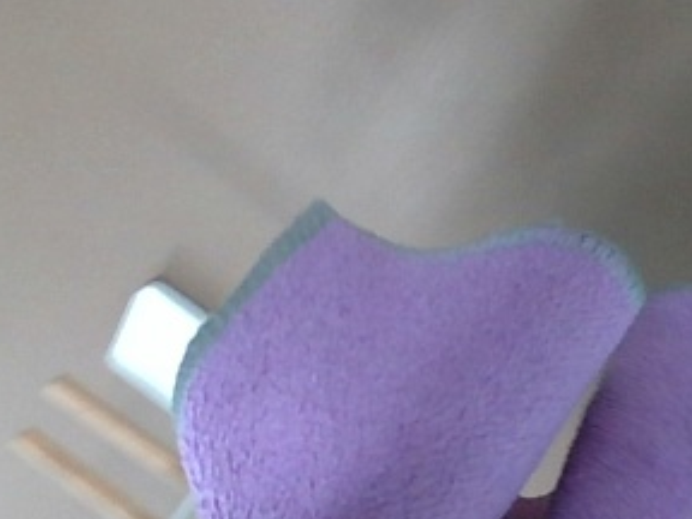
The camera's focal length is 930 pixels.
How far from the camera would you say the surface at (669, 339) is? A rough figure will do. Roughly 7 inches.
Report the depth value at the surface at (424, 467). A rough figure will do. Roughly 6 inches.
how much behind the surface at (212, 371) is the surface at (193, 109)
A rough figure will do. Roughly 16 inches.
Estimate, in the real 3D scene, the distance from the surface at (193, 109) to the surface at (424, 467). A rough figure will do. Roughly 17 inches.
